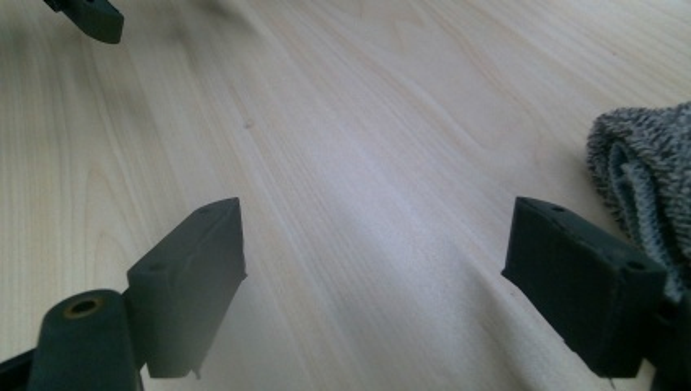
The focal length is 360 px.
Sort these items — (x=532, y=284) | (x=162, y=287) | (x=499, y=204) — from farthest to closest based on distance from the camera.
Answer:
(x=499, y=204), (x=532, y=284), (x=162, y=287)

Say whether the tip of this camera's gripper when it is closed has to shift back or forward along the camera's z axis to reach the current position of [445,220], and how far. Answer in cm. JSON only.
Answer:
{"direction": "forward", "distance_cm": 2.4}

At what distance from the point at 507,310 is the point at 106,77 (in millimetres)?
247

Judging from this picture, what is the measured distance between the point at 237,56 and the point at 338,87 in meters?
0.069

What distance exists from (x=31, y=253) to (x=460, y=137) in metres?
0.197

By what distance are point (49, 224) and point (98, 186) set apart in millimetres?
26

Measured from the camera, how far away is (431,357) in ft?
0.376

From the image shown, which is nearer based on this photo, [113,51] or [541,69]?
[541,69]

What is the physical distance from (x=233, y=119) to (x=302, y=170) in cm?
5.1

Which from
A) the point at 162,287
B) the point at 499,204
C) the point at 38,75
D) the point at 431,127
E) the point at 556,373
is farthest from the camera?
the point at 38,75

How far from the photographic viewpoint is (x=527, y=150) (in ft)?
0.478

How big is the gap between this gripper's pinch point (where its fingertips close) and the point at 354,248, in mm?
28

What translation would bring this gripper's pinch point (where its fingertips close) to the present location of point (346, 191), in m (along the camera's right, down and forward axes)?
(-0.008, -0.008, 0.036)

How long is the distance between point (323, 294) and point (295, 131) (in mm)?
79

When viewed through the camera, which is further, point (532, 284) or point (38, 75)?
point (38, 75)

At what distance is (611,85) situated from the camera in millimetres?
156

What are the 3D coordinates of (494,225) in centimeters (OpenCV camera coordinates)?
(5.6, 1.2, 13.3)

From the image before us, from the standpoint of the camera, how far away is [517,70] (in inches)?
6.59

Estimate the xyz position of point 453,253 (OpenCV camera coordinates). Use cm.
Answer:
(4.0, 2.1, 13.0)

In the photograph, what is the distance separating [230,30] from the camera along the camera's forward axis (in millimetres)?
217

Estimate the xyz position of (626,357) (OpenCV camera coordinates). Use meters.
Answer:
(0.050, 0.029, 0.063)

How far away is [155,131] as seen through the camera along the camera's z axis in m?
0.184

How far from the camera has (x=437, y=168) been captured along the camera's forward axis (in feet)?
0.486

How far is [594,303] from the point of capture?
2.56 inches

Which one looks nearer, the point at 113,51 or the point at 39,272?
the point at 39,272

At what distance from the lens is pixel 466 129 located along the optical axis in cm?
15.5

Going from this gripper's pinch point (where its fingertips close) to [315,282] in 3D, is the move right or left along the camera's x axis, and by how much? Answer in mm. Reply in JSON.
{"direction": "left", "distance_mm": 20}
